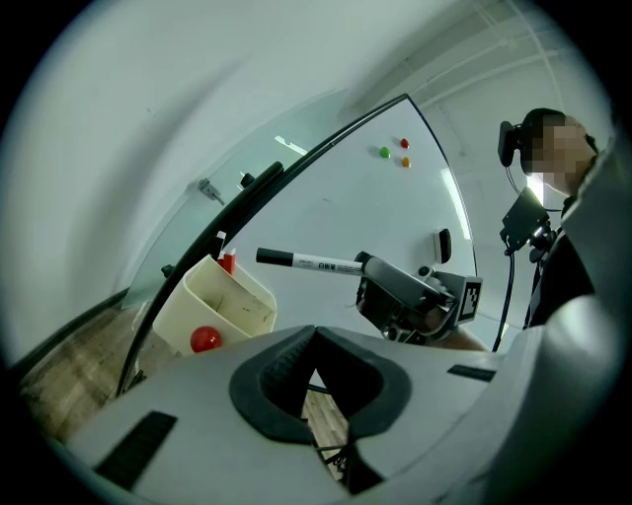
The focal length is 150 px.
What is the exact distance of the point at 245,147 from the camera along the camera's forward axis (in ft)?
2.15

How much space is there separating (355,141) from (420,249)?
0.993 ft

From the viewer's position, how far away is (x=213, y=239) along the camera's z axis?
0.18 metres

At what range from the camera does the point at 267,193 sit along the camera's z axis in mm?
207

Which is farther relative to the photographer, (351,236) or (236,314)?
(351,236)

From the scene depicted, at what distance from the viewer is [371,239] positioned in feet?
0.93

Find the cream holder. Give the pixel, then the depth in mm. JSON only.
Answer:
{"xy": [237, 314], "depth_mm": 169}

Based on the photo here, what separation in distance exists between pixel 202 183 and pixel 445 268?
103.1 cm

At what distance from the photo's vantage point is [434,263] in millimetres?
378

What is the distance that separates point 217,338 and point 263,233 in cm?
15.3

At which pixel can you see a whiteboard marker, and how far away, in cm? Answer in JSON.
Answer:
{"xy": [314, 261], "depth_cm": 16.5}

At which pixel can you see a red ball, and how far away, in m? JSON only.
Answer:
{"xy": [204, 339], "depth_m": 0.107}

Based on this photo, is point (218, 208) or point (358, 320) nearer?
point (358, 320)

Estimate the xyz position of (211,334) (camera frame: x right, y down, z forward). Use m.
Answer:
(-0.095, 0.077, 0.111)

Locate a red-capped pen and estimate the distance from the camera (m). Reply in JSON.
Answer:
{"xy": [228, 261], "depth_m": 0.167}

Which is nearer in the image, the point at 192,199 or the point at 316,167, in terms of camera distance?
the point at 316,167

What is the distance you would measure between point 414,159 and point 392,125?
0.335ft

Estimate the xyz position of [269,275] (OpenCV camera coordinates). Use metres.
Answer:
(-0.072, 0.037, 0.228)

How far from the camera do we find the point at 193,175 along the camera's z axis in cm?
51.3

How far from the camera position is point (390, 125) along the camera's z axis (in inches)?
10.76

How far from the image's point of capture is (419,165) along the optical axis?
31.5 centimetres
